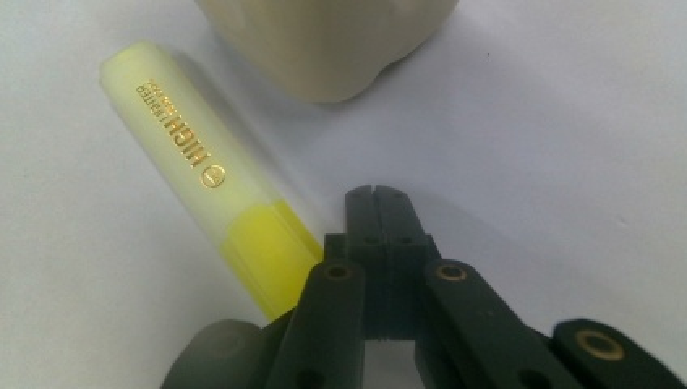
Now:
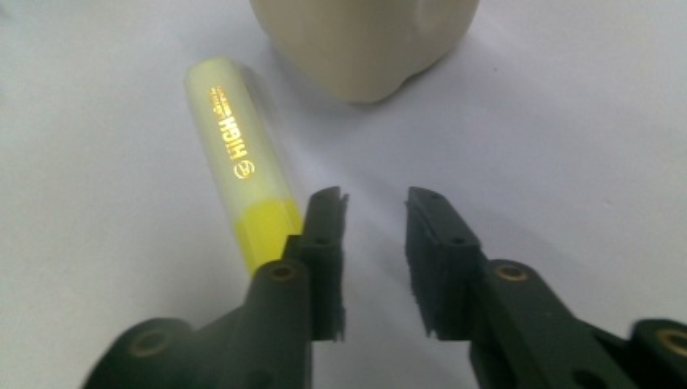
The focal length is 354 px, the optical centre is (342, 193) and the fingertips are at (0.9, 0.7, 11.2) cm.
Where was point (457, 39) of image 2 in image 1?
[443, 18]
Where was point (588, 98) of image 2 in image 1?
[596, 88]
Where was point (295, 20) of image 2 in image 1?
[232, 0]
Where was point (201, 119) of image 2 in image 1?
[135, 121]
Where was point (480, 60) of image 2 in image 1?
[470, 43]
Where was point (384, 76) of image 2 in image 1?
[355, 71]
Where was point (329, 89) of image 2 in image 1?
[288, 85]
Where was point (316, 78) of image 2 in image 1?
[271, 71]
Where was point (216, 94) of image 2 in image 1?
[150, 90]
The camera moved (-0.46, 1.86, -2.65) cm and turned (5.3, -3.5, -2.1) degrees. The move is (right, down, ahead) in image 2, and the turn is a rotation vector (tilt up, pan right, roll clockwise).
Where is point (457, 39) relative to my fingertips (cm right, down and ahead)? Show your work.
Same point in image 1: (443, 18)
Lens distortion: small
Without the rotation = (443, 18) rotated by (-5.3, 3.5, 2.1) degrees = (468, 58)
Parallax in y = 58 - 39 = 19 px
Pixels from centre = 58 - 193 = -135 px
Depth = (focal length * move down - pixels from centre * move ahead) / parallax = (354 * 1.86 - (-135) * (-2.65)) / 19 = (658.44 - 357.75) / 19 = 300.69 / 19 = 15.8 cm
Right of the camera = (x - centre x) * depth / focal length = (457 - 342) * 15.8 / 354 = 5.1 cm
Down from the camera = (y - centre y) * depth / focal length = (39 - 193) * 15.8 / 354 = -6.9 cm
Offset = (right, down, depth) - fingertips = (5.1, -6.9, 15.8) - (0.9, 0.7, 11.2) = (4.2, -7.6, 4.6) cm
Is that point where the fingertips would close? no
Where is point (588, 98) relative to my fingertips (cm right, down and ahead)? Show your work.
Same point in image 1: (596, 88)
Lens distortion: small
Without the rotation = (596, 88) rotated by (-5.3, 3.5, 2.1) degrees = (627, 129)
Parallax in x = 627 - 588 = 39 px
Pixels from centre = 627 - 342 = 285 px
Depth = (focal length * move right - pixels from centre * move ahead) / parallax = (354 * (-0.46) - 285 * (-2.65)) / 39 = (-162.84 - (-755.25)) / 39 = 592.41 / 39 = 15.2 cm
Right of the camera ≈ 10.7 cm
Down from the camera ≈ -4.2 cm
Offset = (right, down, depth) - fingertips = (10.7, -4.2, 15.2) - (0.9, 0.7, 11.2) = (9.8, -4.9, 4.0) cm
Is that point where the fingertips would close? no
